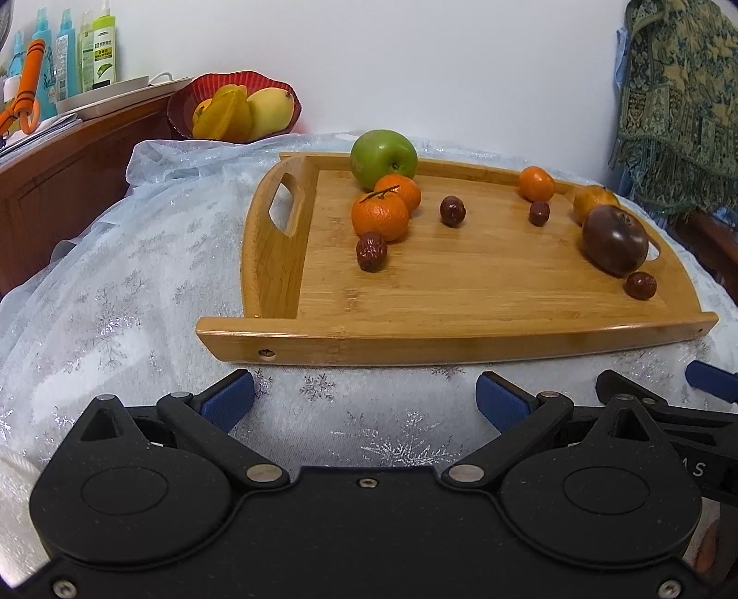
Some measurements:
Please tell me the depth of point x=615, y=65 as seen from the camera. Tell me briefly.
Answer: Approximately 495 mm.
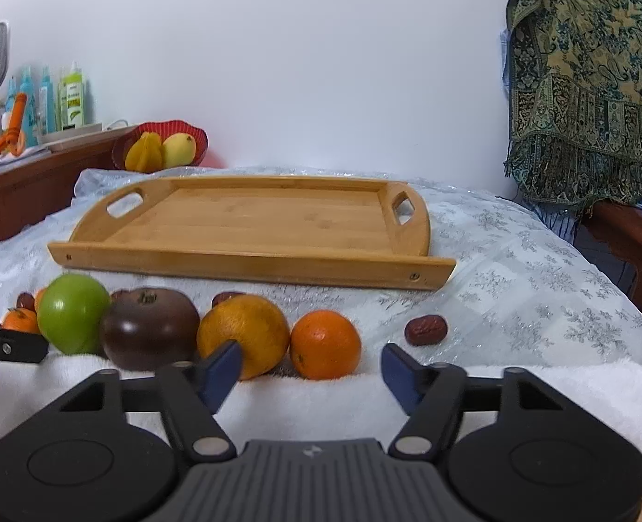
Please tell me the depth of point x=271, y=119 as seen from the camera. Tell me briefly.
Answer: Approximately 763 mm.
